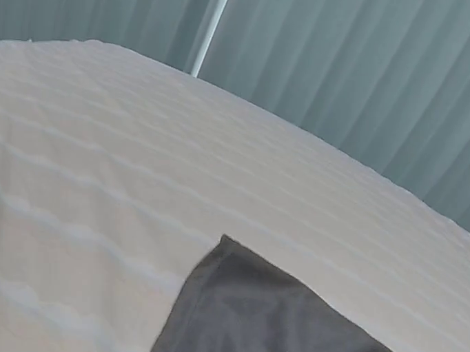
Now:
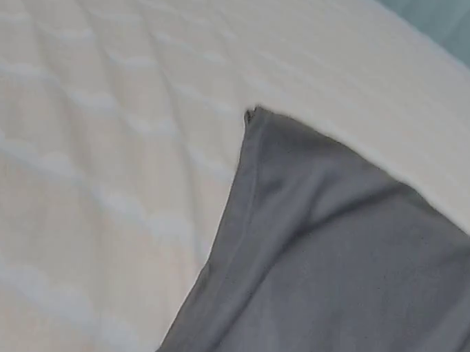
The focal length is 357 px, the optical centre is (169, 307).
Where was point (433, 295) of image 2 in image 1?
out of view
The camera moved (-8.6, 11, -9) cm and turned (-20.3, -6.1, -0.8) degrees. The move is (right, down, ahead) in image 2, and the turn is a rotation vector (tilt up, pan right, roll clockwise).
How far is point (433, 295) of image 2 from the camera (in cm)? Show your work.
Match in image 1: out of view, so can't triangulate
Estimated depth ≈ 26.5 cm
